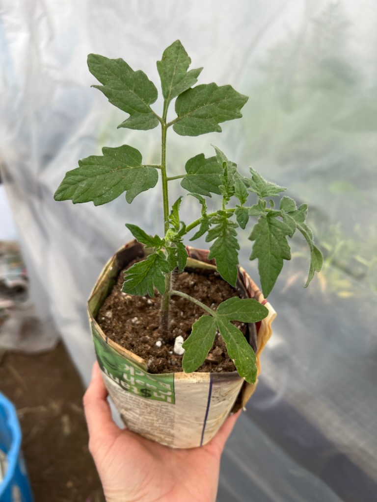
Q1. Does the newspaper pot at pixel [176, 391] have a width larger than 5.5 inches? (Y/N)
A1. N

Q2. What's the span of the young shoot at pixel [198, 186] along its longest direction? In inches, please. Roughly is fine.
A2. 7

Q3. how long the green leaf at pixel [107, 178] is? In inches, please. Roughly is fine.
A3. 2

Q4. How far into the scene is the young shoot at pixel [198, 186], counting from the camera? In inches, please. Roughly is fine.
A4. 12

